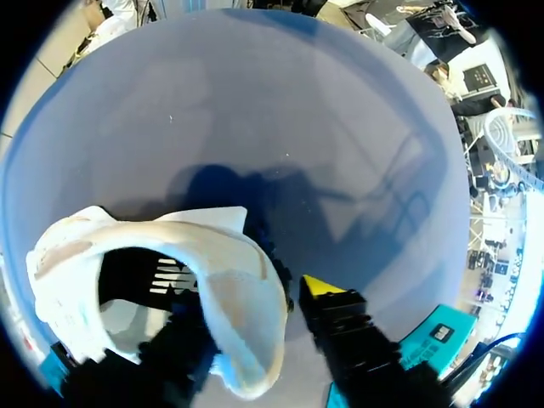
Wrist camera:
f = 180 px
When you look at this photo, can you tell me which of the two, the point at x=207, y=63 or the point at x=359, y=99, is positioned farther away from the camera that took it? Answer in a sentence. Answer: From the camera's viewpoint, the farther of the point at x=207, y=63 and the point at x=359, y=99 is the point at x=359, y=99.
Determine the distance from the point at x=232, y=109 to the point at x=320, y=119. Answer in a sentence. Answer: The point at x=320, y=119 lies at a distance from the point at x=232, y=109 of about 90 mm.
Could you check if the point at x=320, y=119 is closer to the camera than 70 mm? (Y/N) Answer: N
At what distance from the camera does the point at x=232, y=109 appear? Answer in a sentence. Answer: Looking through the camera, the point at x=232, y=109 is about 149 mm away.
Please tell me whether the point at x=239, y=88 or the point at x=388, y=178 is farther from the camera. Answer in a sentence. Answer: Of the point at x=239, y=88 and the point at x=388, y=178, the one with the larger depth is the point at x=388, y=178.
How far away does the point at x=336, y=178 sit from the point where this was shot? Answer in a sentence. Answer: The estimated depth of the point at x=336, y=178 from the camera is 172 mm.
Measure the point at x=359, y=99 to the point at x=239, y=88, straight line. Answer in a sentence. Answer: The 3D distance between the point at x=359, y=99 and the point at x=239, y=88 comes to 153 mm.
